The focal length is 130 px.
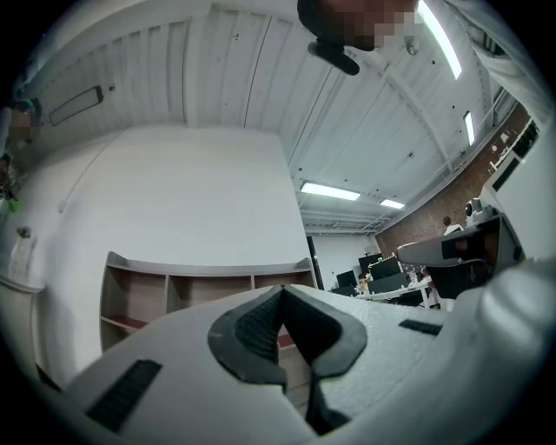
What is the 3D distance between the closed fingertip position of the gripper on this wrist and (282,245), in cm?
60.7

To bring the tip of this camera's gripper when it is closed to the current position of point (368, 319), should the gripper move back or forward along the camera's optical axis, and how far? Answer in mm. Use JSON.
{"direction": "back", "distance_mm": 62}

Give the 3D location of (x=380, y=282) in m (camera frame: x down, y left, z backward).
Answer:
(1.125, -1.808, -1.865)

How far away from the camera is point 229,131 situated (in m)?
1.213

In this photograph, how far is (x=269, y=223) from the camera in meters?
0.758

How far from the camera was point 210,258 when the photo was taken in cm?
56.0

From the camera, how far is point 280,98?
1146 millimetres

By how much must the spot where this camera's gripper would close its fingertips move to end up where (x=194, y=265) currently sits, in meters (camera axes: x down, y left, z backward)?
(0.154, 0.392, -0.409)

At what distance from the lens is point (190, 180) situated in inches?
29.35

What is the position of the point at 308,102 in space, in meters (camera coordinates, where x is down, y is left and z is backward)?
(-1.365, -0.351, -1.208)

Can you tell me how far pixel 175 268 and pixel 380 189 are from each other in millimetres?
3910

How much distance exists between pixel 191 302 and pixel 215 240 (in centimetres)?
30.5

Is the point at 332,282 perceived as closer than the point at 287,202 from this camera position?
No

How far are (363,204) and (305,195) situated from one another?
6.495ft

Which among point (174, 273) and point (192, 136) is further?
point (192, 136)

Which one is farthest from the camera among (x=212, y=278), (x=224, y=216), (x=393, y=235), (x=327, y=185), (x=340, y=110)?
(x=393, y=235)

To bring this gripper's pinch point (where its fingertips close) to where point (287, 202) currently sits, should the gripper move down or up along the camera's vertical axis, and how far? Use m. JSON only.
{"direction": "up", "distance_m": 0.177}

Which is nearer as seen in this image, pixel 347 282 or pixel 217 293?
pixel 217 293

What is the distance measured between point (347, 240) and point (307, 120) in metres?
4.227

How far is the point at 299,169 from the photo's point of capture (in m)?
2.070

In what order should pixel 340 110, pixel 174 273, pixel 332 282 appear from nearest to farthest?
1. pixel 174 273
2. pixel 340 110
3. pixel 332 282

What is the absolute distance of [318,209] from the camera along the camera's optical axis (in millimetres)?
3089

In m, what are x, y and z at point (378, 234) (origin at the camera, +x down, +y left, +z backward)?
(0.595, -4.147, -4.682)

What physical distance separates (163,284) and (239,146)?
1.182 metres

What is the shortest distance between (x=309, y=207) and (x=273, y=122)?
6.593 ft

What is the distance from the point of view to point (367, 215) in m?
3.712

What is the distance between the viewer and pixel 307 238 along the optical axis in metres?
4.099
